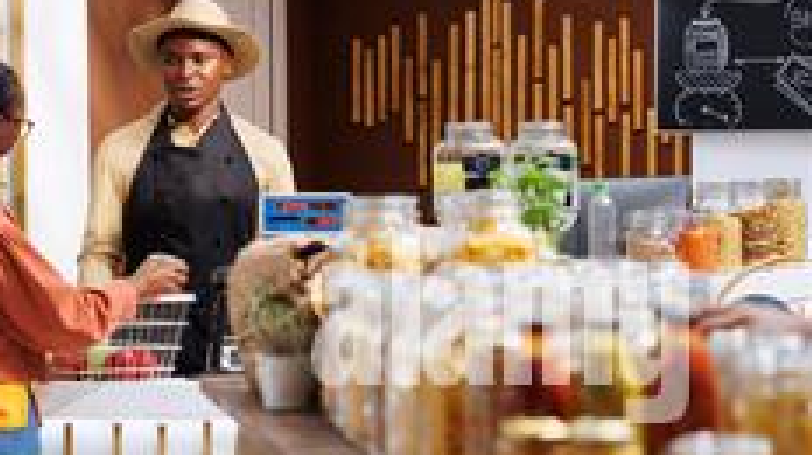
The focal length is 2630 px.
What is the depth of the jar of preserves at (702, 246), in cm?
562.1
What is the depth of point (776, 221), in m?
6.008
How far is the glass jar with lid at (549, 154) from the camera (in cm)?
469.9
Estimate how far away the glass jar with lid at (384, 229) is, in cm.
363.5
